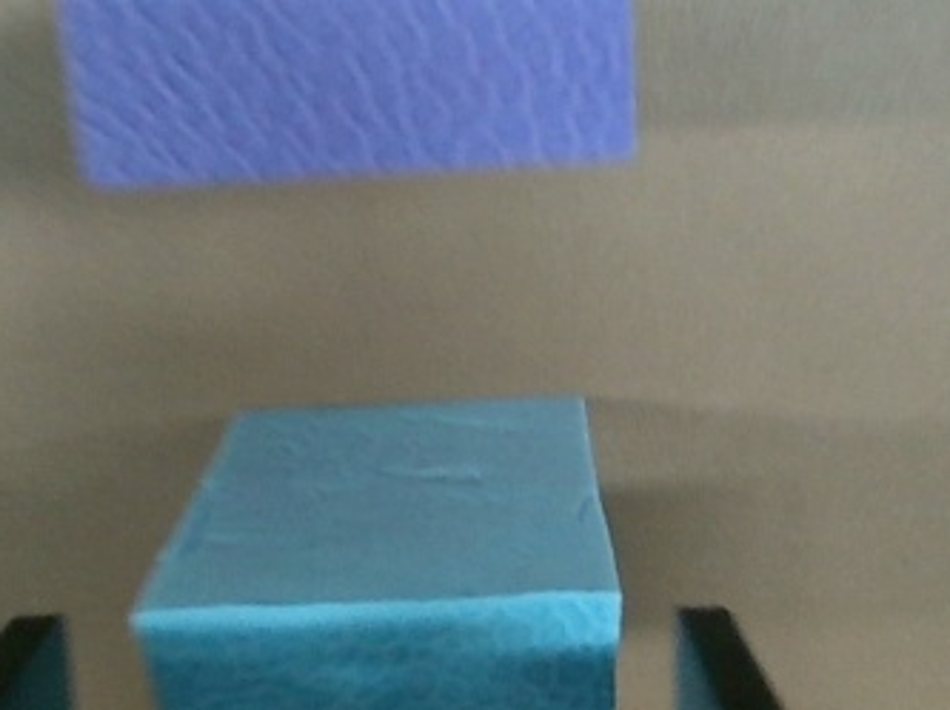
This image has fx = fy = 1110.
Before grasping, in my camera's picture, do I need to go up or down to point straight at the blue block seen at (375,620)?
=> In the picture, up.
